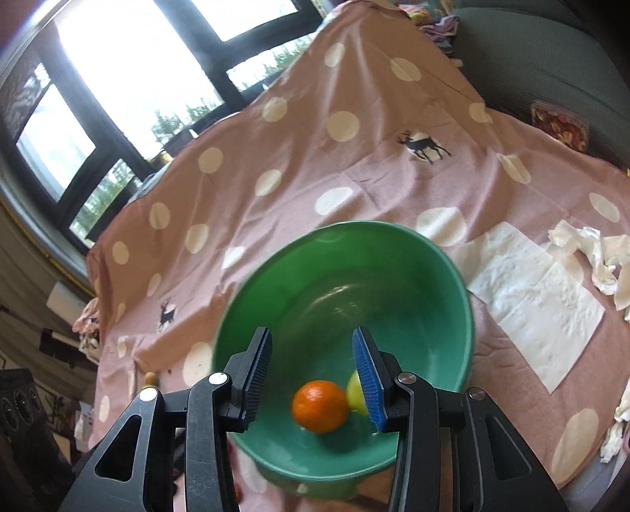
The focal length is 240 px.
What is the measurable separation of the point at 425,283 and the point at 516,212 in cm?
18.9

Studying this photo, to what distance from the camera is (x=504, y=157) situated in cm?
26.3

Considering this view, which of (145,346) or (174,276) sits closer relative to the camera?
(145,346)

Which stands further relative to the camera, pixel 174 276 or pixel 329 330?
pixel 174 276

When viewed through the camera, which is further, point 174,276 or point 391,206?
point 174,276

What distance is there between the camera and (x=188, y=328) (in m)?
0.334

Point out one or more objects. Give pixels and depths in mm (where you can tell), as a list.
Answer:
- yellow-green fruit (355, 390)
- green bowl (452, 275): 138 mm
- orange (319, 406): 162 mm
- grey sofa (551, 51)
- flat white paper napkin (535, 303)

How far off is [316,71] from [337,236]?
1.554ft

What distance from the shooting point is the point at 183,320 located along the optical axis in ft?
1.096

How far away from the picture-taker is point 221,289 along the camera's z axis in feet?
1.068

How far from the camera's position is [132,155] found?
0.856 meters

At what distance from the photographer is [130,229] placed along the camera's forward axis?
1.757 ft

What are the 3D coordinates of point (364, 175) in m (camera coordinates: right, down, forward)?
(0.087, -0.167, 0.396)

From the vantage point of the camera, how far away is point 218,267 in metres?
0.427

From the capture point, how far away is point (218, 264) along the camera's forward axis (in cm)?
43.4

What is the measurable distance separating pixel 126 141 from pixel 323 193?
1.128 m

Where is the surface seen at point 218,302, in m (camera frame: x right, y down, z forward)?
(-0.134, 0.045, 0.323)

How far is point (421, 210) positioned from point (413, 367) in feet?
0.666
